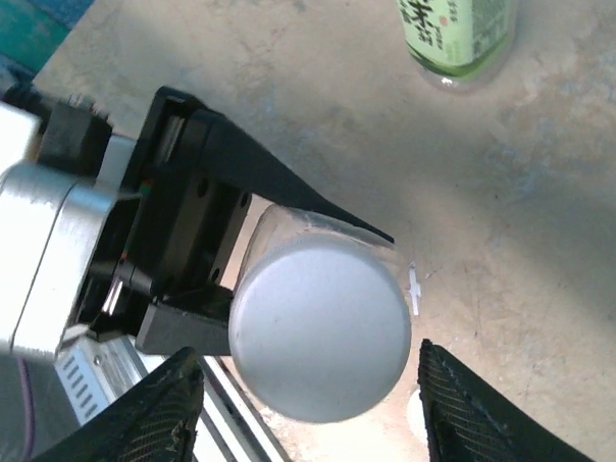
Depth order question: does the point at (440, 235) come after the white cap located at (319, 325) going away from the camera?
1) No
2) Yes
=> 2) Yes
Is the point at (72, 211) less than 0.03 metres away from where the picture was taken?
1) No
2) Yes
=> 1) No
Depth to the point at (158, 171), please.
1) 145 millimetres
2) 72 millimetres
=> 1) 145 millimetres
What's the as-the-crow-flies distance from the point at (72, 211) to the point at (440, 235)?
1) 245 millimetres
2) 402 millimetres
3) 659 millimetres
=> 1) 245 millimetres
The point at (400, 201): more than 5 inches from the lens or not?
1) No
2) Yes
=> 2) Yes
